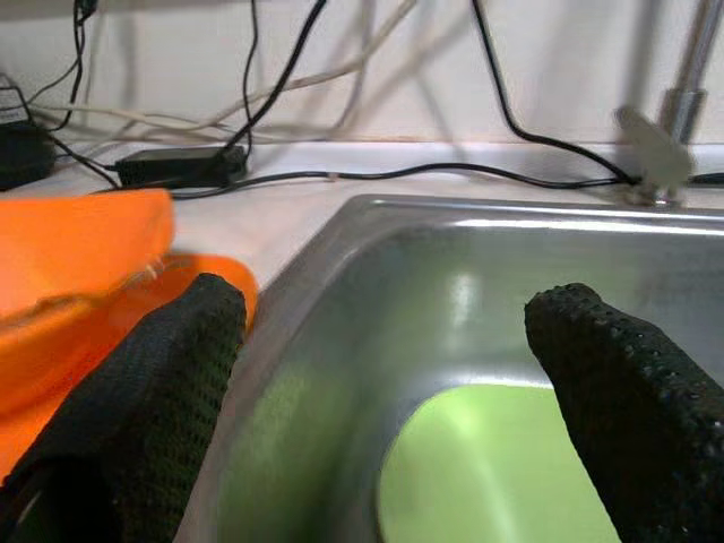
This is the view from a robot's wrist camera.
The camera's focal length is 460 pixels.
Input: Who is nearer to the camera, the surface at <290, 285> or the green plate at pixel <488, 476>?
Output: The surface at <290, 285>
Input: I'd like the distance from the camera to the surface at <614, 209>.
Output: 36.1 cm
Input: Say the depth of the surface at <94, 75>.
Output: 53.6 cm
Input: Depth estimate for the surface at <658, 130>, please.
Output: 32.2 cm
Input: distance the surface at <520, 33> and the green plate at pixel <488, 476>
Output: 37.4 cm
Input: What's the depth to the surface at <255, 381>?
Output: 21.4 cm
